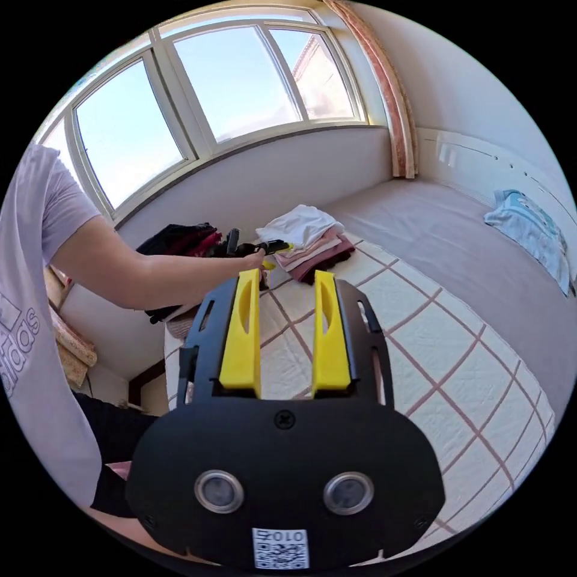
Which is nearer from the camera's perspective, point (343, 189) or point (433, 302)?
point (433, 302)

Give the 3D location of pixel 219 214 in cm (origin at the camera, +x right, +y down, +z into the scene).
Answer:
(-34.1, -39.8, 74.0)

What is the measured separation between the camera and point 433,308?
1.152 ft

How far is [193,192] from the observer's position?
2.044 feet

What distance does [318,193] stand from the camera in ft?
2.954

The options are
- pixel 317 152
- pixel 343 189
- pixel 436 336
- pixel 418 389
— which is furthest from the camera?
pixel 343 189

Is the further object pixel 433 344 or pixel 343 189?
pixel 343 189

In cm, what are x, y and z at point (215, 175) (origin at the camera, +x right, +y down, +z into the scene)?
(-34.0, -55.5, 62.6)

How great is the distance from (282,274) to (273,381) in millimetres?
377

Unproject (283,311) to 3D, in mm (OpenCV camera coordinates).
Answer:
(-16, 48, 505)

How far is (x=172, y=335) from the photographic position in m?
0.503

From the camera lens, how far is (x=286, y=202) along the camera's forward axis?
858mm

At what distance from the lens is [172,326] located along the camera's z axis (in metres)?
0.492

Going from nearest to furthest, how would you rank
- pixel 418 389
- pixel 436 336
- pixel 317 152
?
pixel 418 389, pixel 436 336, pixel 317 152

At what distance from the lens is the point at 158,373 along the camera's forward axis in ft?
3.688

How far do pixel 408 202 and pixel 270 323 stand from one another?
0.987 metres

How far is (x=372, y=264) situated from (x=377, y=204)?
1.803 feet

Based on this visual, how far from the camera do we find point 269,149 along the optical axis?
655 mm

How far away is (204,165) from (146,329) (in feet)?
3.525

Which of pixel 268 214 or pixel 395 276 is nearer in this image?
pixel 395 276

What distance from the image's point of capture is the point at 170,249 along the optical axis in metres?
0.377

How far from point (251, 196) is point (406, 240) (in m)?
0.740

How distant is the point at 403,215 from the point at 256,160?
772 millimetres
